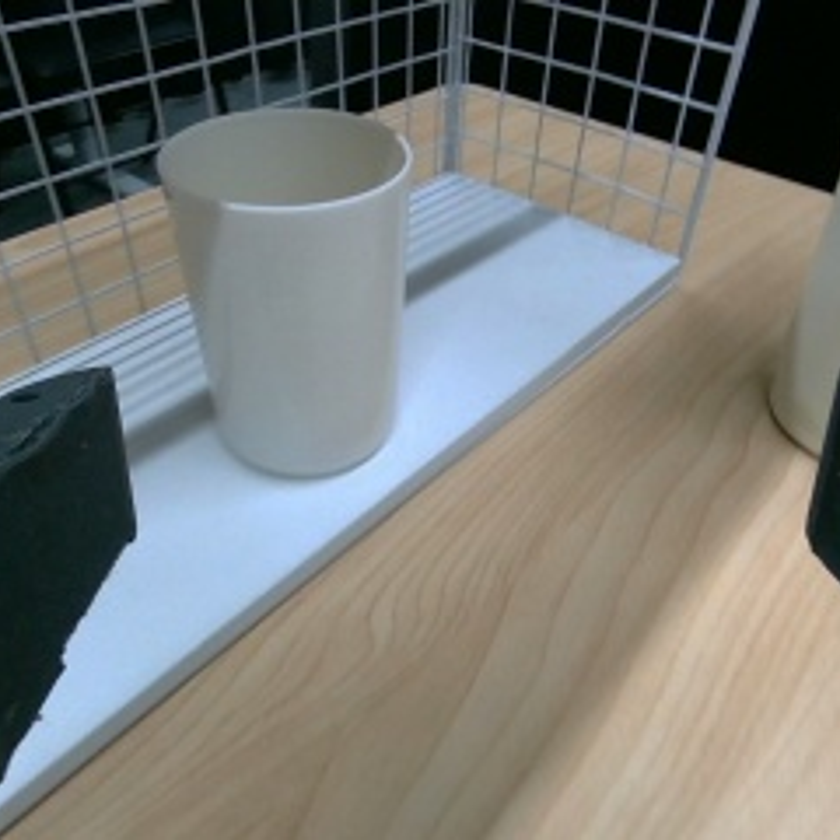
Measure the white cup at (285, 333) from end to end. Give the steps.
True size ≈ 11.7 cm
Edges: (285, 110), (285, 474)
Size in the image = 474 - 110 = 364 px
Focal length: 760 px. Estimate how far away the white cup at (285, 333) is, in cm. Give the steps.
Distance from the camera = focal length * true size / size in the image = 760 * 11.7 / 364 = 24.4 cm
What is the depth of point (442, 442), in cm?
27.7
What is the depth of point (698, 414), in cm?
31.9
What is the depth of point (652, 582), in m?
0.253
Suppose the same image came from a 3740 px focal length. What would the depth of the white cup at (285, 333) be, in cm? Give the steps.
Distance from the camera = focal length * true size / size in the image = 3740 * 11.7 / 364 = 120.2 cm
